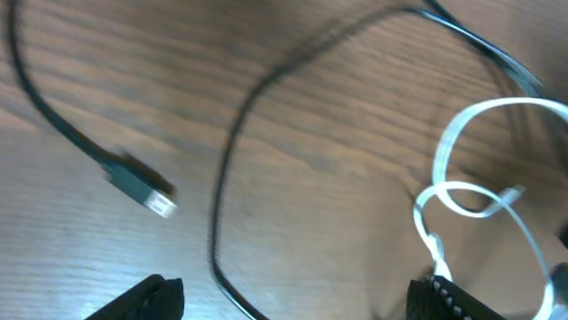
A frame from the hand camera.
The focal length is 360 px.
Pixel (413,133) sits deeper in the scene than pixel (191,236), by 4.4 centimetres.
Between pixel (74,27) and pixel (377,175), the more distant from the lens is pixel (377,175).
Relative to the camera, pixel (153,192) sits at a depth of 21.6 centimetres.
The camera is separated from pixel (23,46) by 20.4 centimetres.
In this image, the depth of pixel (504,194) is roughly 29.4 centimetres.
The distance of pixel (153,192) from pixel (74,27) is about 10.4 centimetres.
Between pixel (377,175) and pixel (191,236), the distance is 13.6 centimetres.
